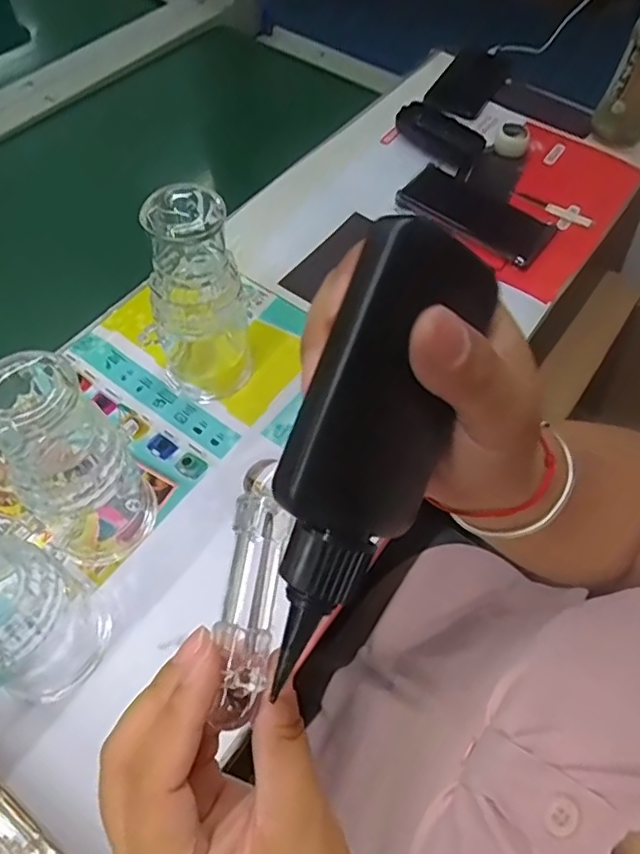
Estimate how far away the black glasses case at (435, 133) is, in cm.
69.4
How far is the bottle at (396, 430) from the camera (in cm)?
17.6
